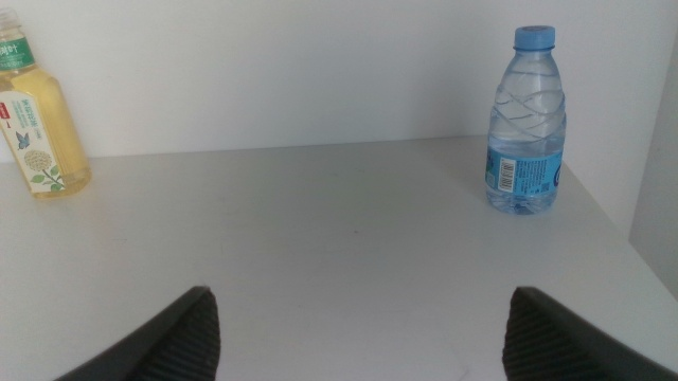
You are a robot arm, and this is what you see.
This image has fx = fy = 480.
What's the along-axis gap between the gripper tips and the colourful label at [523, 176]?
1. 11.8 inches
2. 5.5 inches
1

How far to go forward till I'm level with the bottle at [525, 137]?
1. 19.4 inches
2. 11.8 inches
2

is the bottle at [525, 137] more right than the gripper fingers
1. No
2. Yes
2

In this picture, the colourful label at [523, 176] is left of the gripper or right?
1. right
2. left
1

